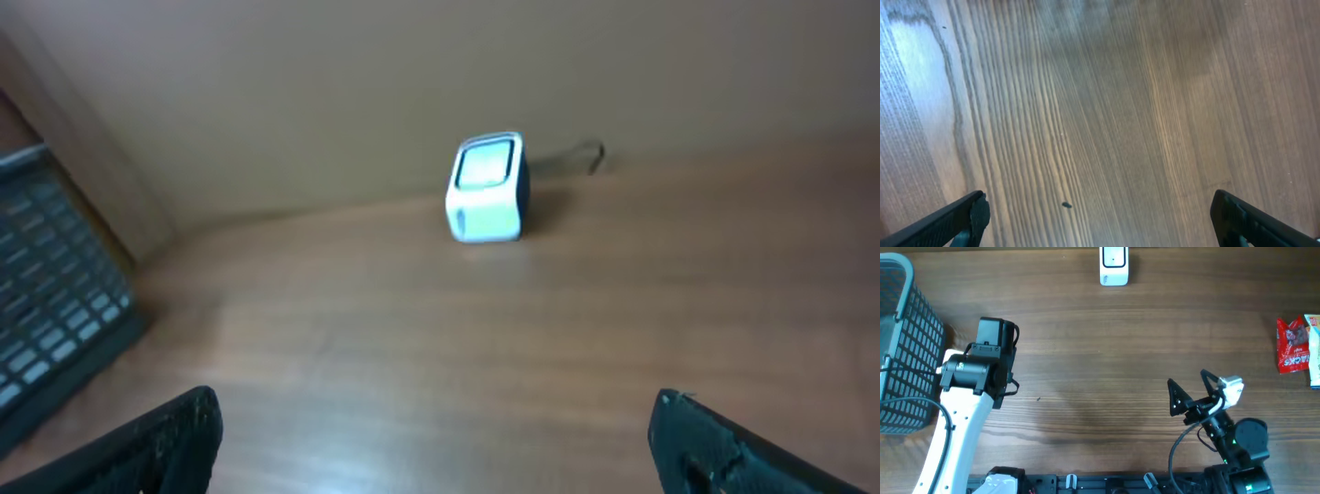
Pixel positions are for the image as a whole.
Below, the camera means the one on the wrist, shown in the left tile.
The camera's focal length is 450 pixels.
Along where the gripper points, the separation between its tips and the scanner seen at (485, 189) is 17.2 inches.
Relative to my fingers, the scanner seen at (485, 189) is on my right.
